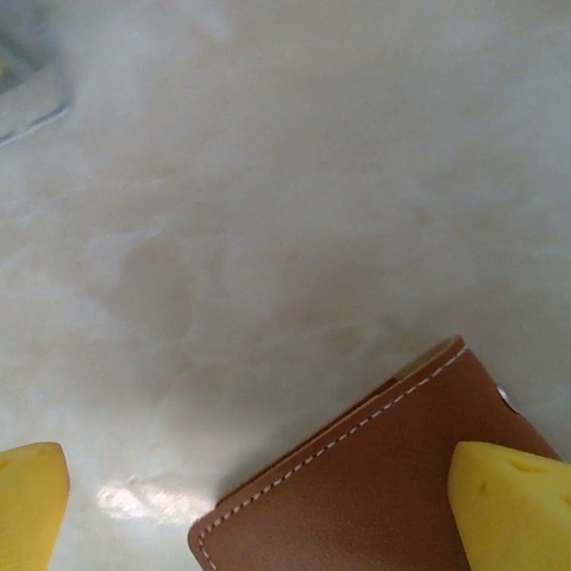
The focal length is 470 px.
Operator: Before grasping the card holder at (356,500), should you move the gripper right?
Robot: Yes
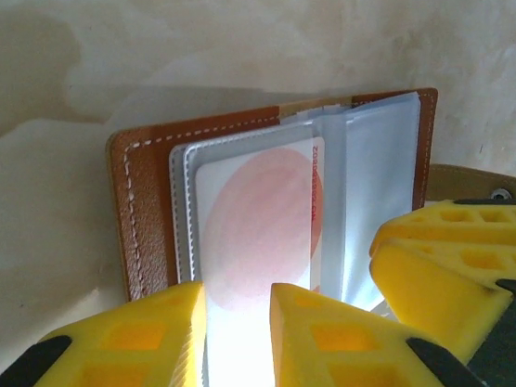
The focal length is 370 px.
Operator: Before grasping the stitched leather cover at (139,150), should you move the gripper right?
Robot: No
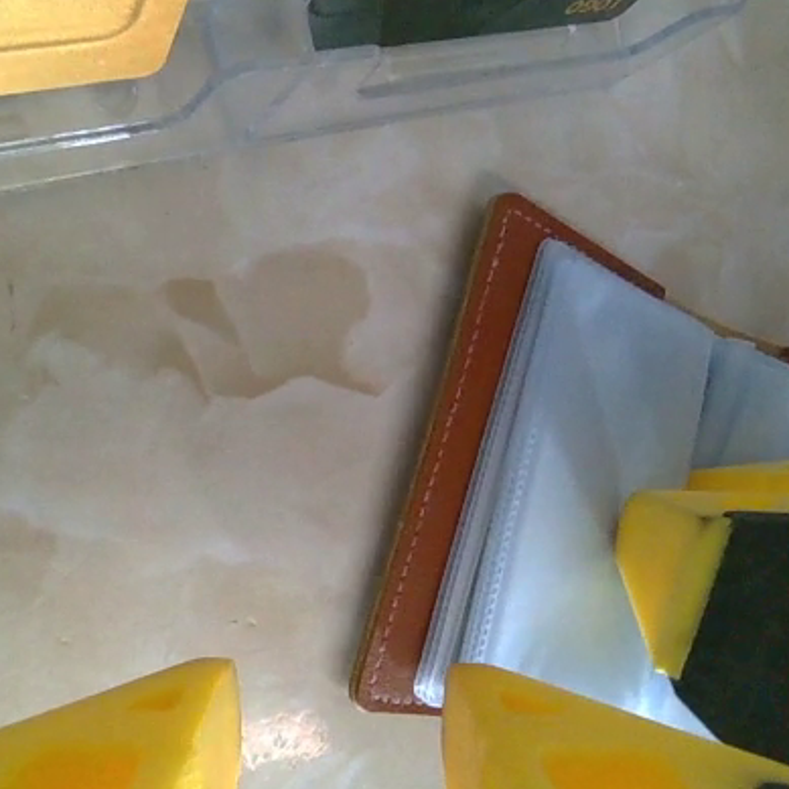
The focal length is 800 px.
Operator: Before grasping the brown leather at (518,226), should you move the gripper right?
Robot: Yes
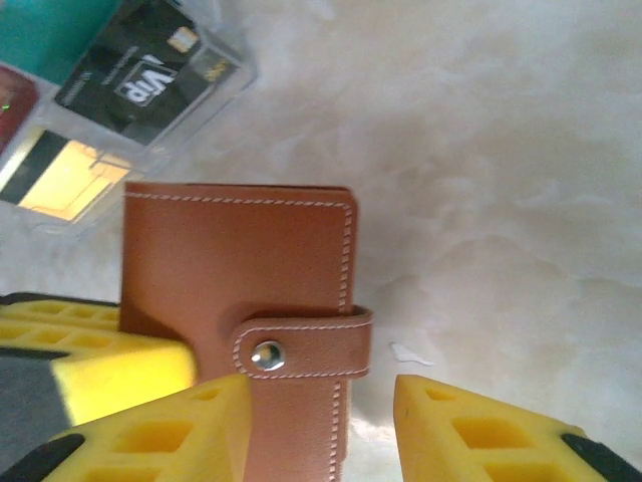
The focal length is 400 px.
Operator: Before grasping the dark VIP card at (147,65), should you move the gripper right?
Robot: No
